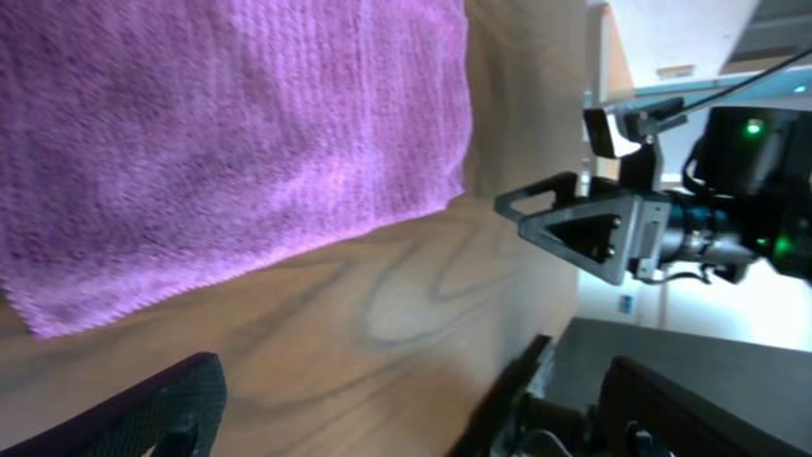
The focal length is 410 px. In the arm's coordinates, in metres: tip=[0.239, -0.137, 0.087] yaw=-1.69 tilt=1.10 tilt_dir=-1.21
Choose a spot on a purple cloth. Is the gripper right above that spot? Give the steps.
Purple cloth: at (232, 131)
Going straight down, the gripper lands at: (161, 316)
Gap right in the picture: about 0.027 m
Gap up in the picture: about 0.070 m
Picture right, in the arm's axes = (cos(yaw), sin(yaw)) = (cos(-1.69), sin(-1.69)) = (-0.119, -0.993)
Picture up, in the arm's axes = (-sin(yaw), cos(yaw)) = (0.993, -0.119)
Move = gap right * picture right + gap up * picture up = 0.027 * (-0.119, -0.993) + 0.070 * (0.993, -0.119) = (0.066, -0.035) m
New position = tip + move = (0.239, -0.137) + (0.066, -0.035) = (0.305, -0.172) m
Length of the move = sqrt(0.066^2 + (-0.035)^2) = 0.075 m
Lined up (within 0.02 m)? 0.075 >= 0.02, so no
